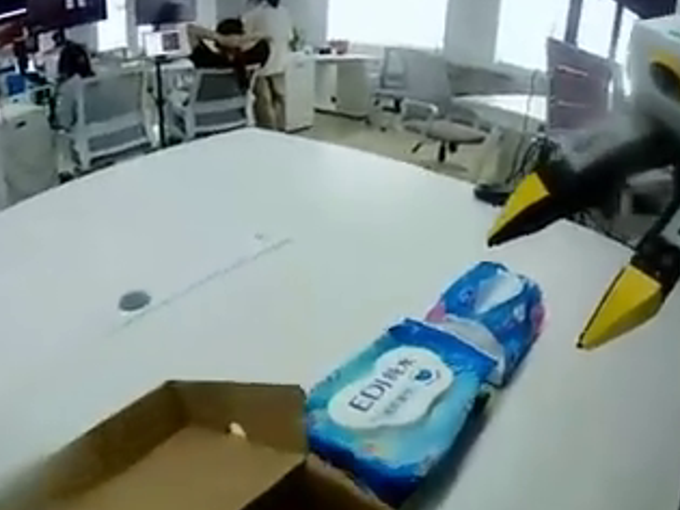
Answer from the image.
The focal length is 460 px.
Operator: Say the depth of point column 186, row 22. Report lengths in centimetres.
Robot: 324.4
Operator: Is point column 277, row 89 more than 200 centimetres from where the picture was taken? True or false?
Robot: True
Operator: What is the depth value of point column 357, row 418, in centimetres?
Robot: 30.9
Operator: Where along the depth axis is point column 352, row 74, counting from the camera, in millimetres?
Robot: 4546
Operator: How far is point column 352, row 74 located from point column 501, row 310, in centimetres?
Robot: 456.8
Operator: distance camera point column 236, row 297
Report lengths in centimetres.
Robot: 51.7
